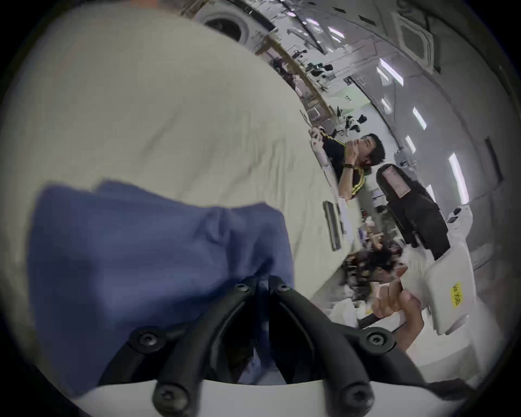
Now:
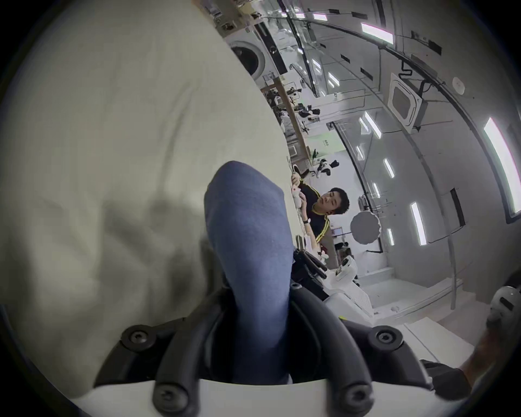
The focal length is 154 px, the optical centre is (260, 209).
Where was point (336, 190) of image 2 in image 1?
[369, 136]
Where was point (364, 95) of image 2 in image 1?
[373, 42]
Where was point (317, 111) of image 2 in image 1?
[330, 67]
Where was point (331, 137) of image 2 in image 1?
[352, 92]
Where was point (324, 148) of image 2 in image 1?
[347, 104]
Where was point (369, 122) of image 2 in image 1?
[388, 69]
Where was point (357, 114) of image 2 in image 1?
[373, 63]
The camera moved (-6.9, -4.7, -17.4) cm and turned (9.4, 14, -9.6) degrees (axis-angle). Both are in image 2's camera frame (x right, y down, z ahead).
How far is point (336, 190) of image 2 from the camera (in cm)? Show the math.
Same point in image 1: (369, 136)
Lens distortion: too large to triangulate
Depth by eye ≈ 110.6 cm
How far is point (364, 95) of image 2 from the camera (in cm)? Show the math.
Same point in image 1: (373, 42)
Lens distortion: too large to triangulate
Depth by eye ≈ 446.4 cm
